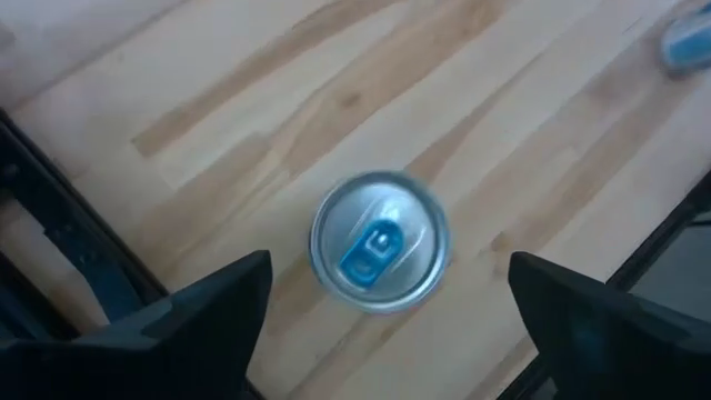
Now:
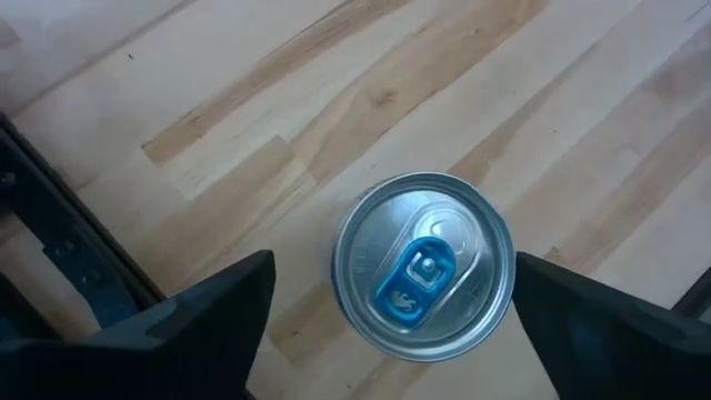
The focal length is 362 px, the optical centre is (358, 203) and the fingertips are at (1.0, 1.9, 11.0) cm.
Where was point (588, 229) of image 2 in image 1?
[531, 217]
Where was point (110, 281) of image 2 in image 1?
[106, 262]
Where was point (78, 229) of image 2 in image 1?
[76, 215]
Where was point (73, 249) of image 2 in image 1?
[72, 231]
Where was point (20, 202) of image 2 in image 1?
[21, 189]
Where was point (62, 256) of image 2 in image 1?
[62, 238]
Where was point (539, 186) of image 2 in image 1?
[488, 180]
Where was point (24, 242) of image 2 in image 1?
[25, 225]
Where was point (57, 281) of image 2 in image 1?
[56, 260]
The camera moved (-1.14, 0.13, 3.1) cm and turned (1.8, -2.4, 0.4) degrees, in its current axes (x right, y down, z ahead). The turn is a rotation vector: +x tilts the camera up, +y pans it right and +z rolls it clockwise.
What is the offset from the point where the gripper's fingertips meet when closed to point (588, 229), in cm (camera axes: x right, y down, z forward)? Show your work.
Same point in image 1: (531, 217)
Lens distortion: small
Corrected for the turn = (531, 217) rotated by (-1.8, 2.4, -0.4) degrees = (550, 228)
Parallax in x = 550 - 588 = -38 px
Pixels from centre = 550 - 358 = 192 px
Depth = (focal length · move right - pixels from centre · move ahead) / parallax = (362 · (-1.14) - 192 · 3.1) / (-38) = (-412.68 - 595.2) / (-38) = -1007.88 / (-38) = 26.5 cm
Right of the camera ≈ 17.0 cm
Down from the camera ≈ 1.9 cm
Offset = (right, down, depth) - fingertips = (17.0, 1.9, 26.5) - (1.0, 1.9, 11.0) = (16.0, 0.0, 15.5) cm
Between the fingers? no
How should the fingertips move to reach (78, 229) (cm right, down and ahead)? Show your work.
Same point in image 1: (76, 215)
Lens distortion: small
Corrected for the turn = (76, 215) rotated by (-1.8, 2.4, -0.4) degrees = (99, 228)
Parallax in x = 99 - 78 = 21 px
Pixels from centre = 99 - 358 = -259 px
Depth = (focal length · move right - pixels from centre · move ahead) / parallax = (362 · (-1.14) - (-259) · 3.1) / 21 = (-412.68 - (-802.9)) / 21 = 390.22 / 21 = 18.6 cm
Right of the camera ≈ -14.6 cm
Down from the camera ≈ 1.3 cm
Offset = (right, down, depth) - fingertips = (-14.6, 1.3, 18.6) - (1.0, 1.9, 11.0) = (-15.6, -0.6, 7.6) cm
Between the fingers? no
